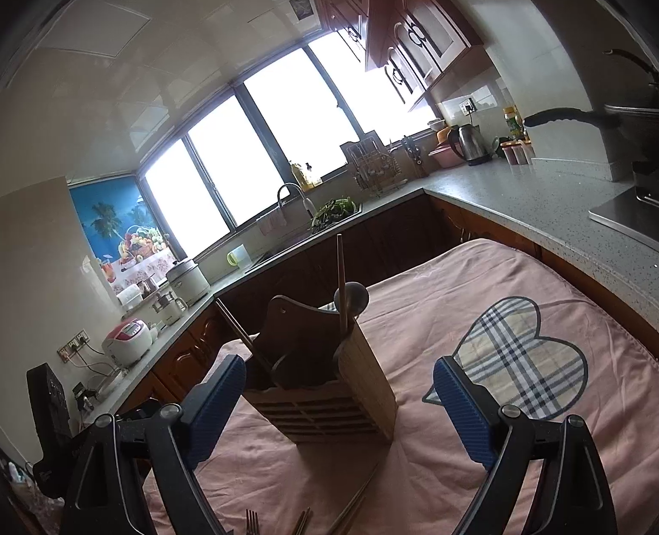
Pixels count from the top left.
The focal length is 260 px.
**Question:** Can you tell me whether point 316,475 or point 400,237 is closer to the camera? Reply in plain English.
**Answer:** Point 316,475 is nearer the lens.

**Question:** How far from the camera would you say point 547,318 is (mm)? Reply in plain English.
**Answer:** It's about 245 mm away.

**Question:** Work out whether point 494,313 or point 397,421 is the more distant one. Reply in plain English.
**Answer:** Farther: point 494,313

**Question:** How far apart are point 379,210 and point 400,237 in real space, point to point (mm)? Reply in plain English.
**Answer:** They're about 183 mm apart.

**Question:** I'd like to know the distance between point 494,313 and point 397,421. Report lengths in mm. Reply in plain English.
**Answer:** Just about 204 mm.

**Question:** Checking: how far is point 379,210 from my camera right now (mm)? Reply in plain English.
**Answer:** 1307 mm or so.

